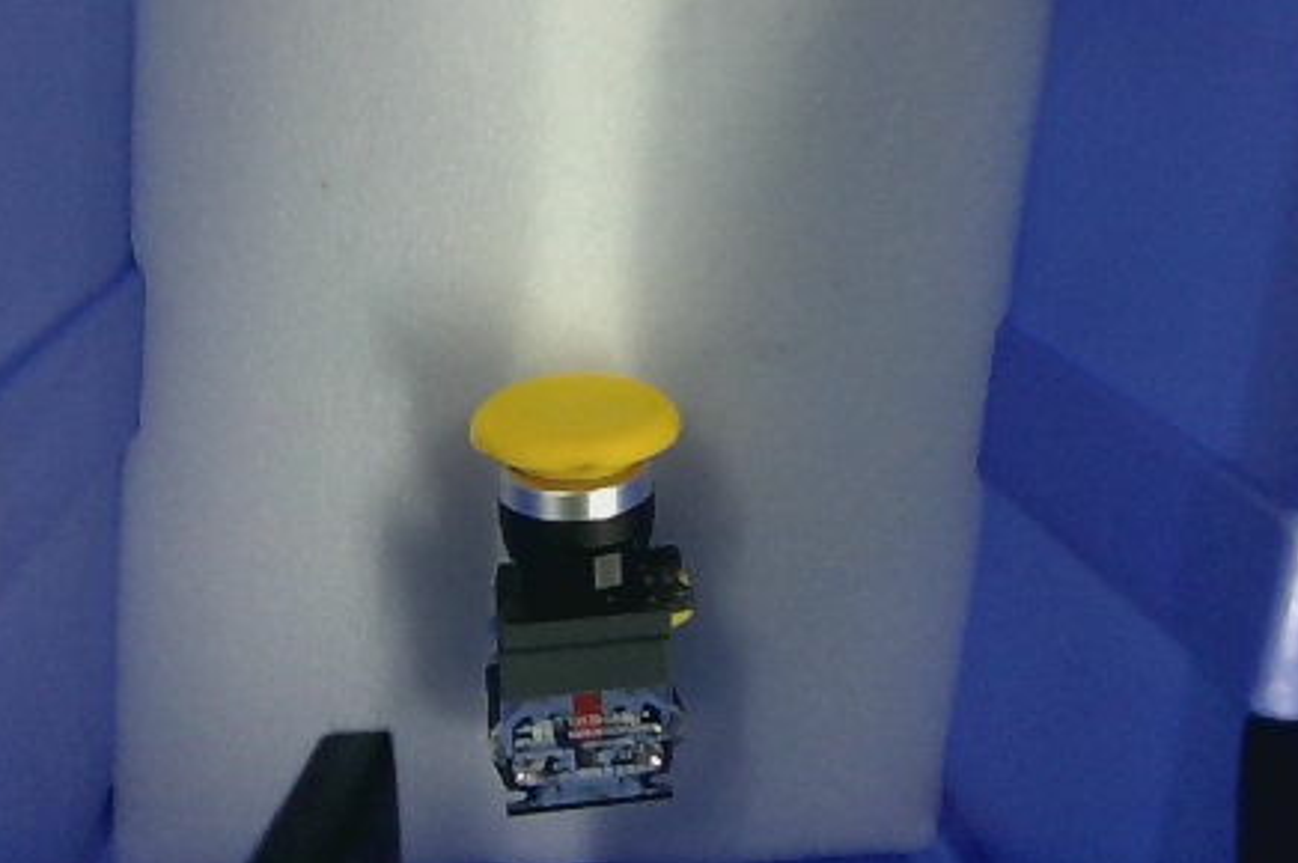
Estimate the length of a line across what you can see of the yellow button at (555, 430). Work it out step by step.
True size ≈ 3.8 cm
Edge pixels: (471, 430), (680, 430)
Size in the image = 680 − 471 = 209 px
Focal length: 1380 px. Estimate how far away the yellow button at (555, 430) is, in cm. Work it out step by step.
Distance = focal length × true size ÷ size in the image = 1380 × 3.8 ÷ 209 = 25.1 cm
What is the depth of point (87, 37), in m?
0.22
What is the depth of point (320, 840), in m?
0.12
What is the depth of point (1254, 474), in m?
0.21
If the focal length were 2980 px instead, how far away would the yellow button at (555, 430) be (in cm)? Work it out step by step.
Distance = focal length × true size ÷ size in the image = 2980 × 3.8 ÷ 209 = 54.2 cm
